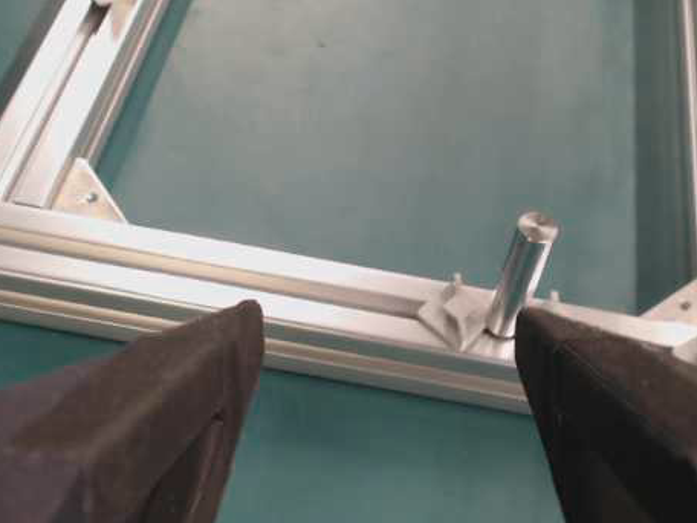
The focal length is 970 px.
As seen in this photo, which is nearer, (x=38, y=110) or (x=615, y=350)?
(x=615, y=350)

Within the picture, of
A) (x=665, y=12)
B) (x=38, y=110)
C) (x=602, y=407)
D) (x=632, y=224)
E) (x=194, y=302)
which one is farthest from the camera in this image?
(x=665, y=12)

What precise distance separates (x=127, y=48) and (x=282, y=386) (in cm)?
16.8

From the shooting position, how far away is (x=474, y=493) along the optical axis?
334 mm

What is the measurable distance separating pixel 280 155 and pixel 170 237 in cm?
9.0

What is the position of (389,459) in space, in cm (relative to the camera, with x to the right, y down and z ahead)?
(1.4, 6.9, 33.8)

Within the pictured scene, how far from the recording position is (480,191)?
0.419 metres

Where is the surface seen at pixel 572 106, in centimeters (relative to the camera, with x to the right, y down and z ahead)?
(10.5, -7.3, 45.6)

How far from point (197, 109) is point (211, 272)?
4.54 inches

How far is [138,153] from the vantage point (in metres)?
0.413

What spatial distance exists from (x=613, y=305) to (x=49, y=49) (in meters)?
0.250

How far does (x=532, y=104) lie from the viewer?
0.454 metres

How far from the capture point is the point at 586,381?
0.411 ft

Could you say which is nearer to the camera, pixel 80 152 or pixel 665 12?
pixel 80 152

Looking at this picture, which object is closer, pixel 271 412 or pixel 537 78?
pixel 271 412

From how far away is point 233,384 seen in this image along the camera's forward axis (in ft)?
0.470

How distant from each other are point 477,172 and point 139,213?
0.476 feet

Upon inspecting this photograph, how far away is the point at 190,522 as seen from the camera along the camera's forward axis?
0.131 m

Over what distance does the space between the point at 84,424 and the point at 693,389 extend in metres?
0.067

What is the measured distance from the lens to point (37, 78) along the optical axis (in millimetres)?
387

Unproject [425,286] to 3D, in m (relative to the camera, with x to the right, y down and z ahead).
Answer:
(0.027, 0.009, 0.343)

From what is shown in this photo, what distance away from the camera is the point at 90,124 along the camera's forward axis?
387mm

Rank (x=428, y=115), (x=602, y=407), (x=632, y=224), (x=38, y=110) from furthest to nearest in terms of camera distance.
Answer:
1. (x=428, y=115)
2. (x=632, y=224)
3. (x=38, y=110)
4. (x=602, y=407)
